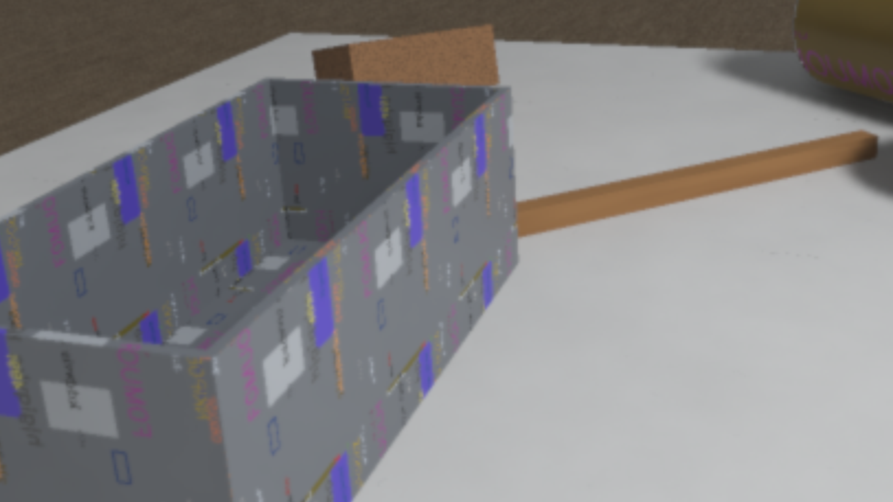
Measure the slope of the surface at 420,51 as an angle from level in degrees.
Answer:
77
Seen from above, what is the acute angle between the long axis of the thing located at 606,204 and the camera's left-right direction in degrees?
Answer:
23
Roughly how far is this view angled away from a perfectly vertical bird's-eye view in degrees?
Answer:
67
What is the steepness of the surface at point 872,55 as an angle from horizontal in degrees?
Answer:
80
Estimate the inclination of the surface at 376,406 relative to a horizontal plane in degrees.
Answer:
90
